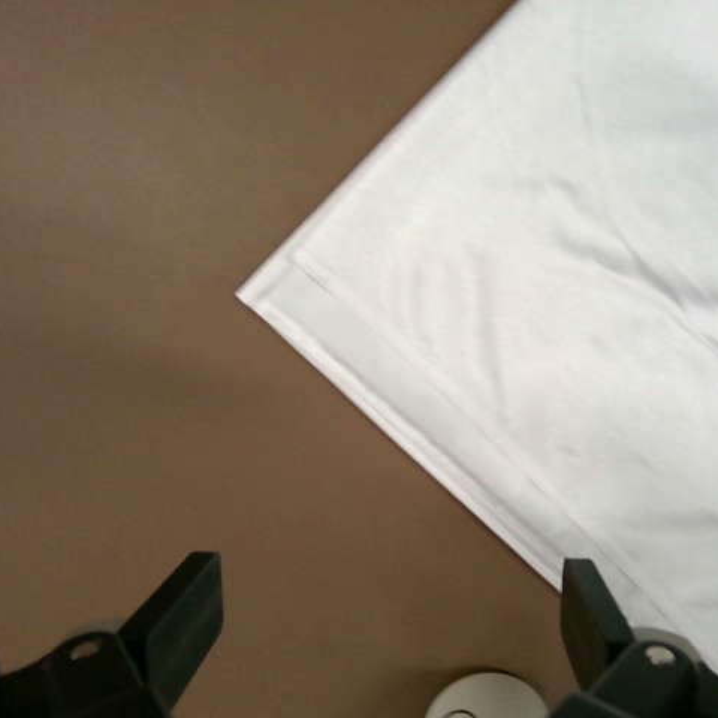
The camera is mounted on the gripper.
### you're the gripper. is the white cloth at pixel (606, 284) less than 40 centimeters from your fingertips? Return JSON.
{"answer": true}

